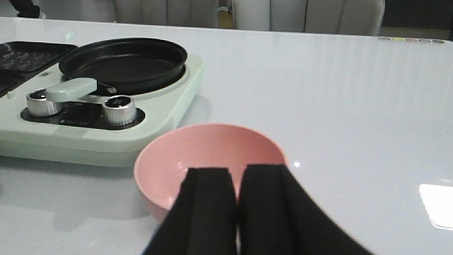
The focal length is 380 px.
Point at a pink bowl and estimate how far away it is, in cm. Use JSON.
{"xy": [208, 145], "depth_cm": 39.1}
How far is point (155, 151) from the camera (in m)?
0.360
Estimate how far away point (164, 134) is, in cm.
37.2
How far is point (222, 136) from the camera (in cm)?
39.1
